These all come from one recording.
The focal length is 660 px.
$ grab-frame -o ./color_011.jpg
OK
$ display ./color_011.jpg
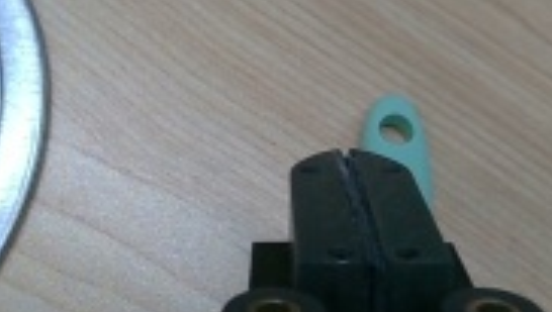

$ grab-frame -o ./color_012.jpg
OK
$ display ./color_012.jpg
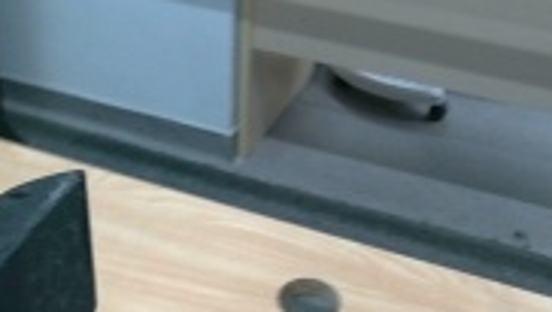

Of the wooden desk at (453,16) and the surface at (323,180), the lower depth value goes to the wooden desk at (453,16).
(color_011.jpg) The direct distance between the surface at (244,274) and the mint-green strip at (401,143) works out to 0.046 metres.
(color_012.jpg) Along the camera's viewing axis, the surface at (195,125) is 1.777 metres out.
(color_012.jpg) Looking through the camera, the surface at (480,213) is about 1.621 metres away.
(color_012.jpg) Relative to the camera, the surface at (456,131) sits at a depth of 1.973 metres.
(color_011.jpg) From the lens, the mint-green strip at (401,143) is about 0.148 metres away.
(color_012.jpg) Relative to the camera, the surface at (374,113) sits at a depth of 2.041 metres.
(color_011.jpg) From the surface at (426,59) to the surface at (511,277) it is 0.054 metres.
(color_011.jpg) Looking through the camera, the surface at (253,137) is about 0.146 metres away.
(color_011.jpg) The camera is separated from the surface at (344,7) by 0.161 metres.
